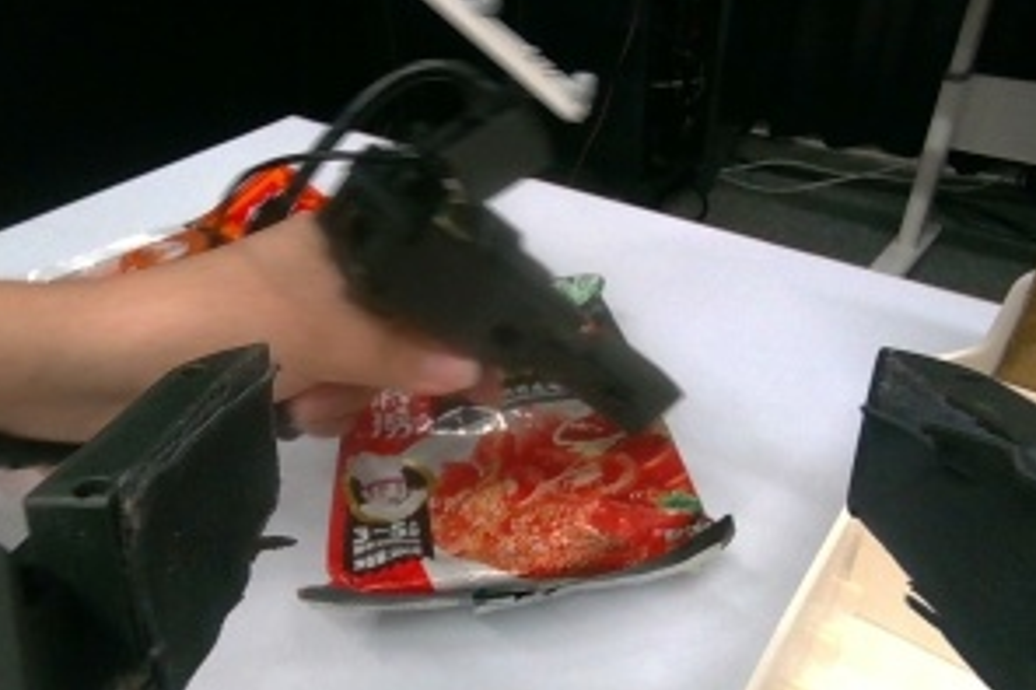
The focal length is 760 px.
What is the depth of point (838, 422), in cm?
35.4
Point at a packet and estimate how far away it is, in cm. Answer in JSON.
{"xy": [509, 506], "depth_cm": 28.0}
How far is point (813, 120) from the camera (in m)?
2.12
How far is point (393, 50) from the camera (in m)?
1.55
